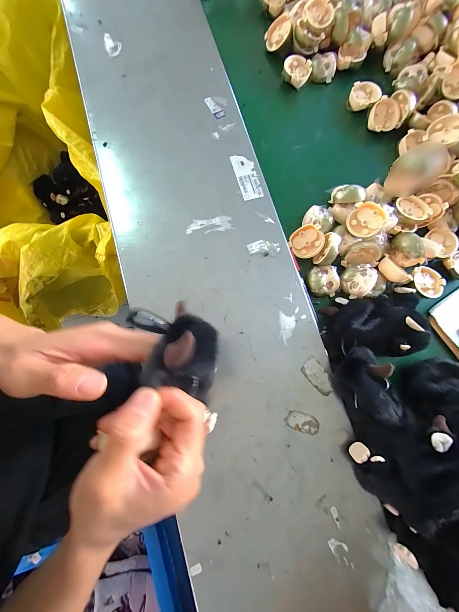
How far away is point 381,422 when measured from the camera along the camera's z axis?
27.0cm

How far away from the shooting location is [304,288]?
332 mm

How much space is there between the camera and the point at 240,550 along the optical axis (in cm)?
26.3

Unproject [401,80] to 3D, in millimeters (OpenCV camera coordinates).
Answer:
(304, -399, 406)

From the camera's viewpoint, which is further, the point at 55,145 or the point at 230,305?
the point at 55,145

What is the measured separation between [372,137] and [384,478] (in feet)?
1.72

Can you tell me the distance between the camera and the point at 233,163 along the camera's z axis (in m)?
0.36

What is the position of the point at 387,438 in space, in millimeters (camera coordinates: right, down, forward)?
(184, 154, 267)

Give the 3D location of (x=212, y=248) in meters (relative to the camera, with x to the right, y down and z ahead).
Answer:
(-0.025, -0.083, 0.332)

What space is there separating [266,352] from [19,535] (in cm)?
37.4

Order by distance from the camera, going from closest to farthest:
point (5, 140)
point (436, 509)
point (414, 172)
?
point (436, 509) < point (414, 172) < point (5, 140)

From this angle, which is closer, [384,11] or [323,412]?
[323,412]

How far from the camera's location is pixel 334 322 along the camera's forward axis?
31.7 centimetres

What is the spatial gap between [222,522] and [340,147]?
587mm

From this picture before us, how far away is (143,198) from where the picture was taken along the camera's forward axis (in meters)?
0.34

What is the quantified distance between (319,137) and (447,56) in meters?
0.25

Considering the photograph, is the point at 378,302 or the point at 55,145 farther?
the point at 55,145

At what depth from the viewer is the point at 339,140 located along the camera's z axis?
0.41m

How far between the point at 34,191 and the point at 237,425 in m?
0.89

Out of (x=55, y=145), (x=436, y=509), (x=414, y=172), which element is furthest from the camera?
(x=55, y=145)

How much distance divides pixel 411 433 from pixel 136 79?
2.124 ft

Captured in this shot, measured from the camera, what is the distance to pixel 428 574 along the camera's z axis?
0.24 m

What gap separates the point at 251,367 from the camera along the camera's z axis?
30.3 cm
